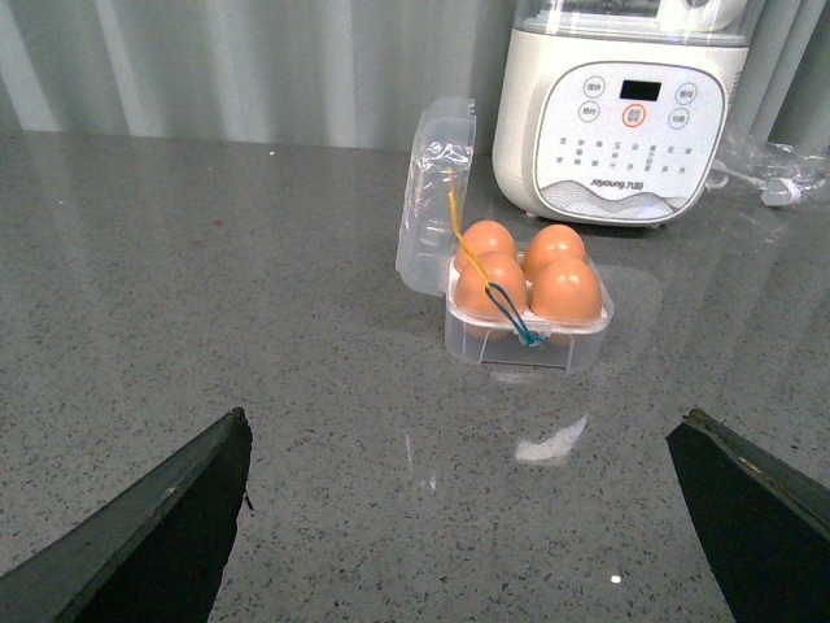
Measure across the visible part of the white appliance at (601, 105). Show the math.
Physical size ~ 18.9 cm
Opposite edges: (503, 97), (725, 116)
Size in the image = sqrt((725 - 503)**2 + (116 - 97)**2) = 223 px
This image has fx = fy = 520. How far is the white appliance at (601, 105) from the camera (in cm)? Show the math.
Distance from the camera = focal length * physical size / size in the image = 520 * 18.9 / 223 = 44.1 cm
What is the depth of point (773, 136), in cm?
68.6
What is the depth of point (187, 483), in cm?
7.6
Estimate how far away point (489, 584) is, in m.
0.201
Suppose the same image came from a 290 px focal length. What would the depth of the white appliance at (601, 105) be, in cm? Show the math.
Distance from the camera = focal length * physical size / size in the image = 290 * 18.9 / 223 = 24.6 cm
